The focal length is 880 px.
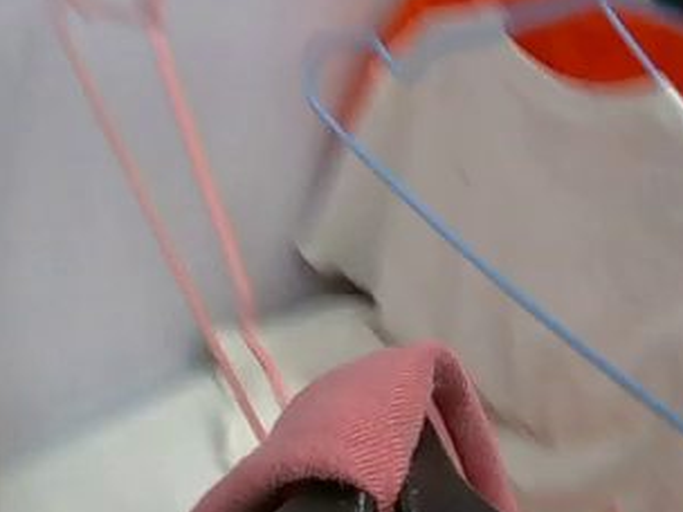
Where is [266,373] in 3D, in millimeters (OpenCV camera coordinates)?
(-70, 112, 833)

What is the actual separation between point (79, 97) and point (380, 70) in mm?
266

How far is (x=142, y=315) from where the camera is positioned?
2.627ft

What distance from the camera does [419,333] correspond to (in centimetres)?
83.5

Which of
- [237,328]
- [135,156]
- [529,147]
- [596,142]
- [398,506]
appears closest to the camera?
[398,506]

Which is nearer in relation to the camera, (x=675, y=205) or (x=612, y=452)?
(x=675, y=205)

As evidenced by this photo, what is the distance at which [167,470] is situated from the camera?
74.9 cm

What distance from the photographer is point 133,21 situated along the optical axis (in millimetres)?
647

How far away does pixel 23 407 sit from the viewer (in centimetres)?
75.0

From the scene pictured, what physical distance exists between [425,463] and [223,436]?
69.8cm

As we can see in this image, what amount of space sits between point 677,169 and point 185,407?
1.617ft

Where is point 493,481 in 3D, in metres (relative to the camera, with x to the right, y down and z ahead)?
(0.027, 0.040, 0.153)

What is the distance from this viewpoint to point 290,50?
775 mm

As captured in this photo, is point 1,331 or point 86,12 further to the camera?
point 1,331

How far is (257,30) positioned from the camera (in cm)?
73.7

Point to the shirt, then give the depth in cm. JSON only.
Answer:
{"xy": [369, 414], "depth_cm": 11.2}

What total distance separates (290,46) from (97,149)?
19.5 cm

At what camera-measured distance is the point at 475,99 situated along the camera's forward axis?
694 millimetres

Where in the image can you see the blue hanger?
[636, 387]
